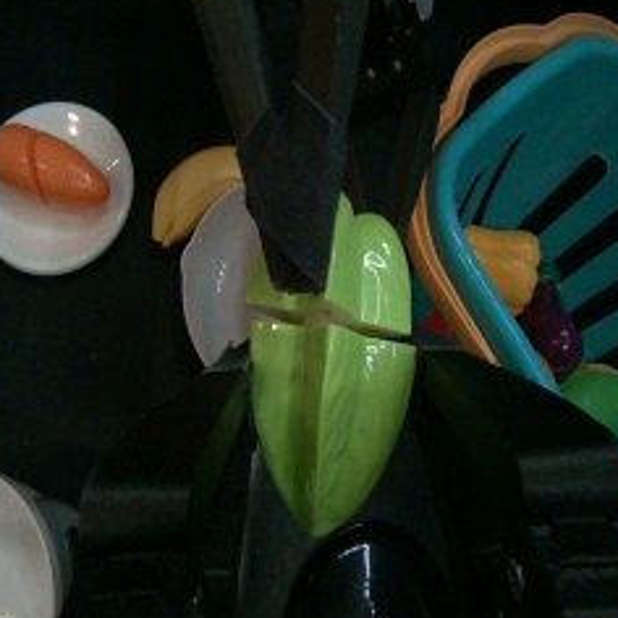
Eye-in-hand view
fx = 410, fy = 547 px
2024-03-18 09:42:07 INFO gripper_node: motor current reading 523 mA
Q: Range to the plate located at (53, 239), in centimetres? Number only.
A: 26
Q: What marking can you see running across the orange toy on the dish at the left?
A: A dark seam line
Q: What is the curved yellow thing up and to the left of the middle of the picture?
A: It looks like a toy banana.
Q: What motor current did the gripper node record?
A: The gripper node recorded a motor current of 523 mA.
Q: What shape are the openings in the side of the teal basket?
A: Long, narrow slots
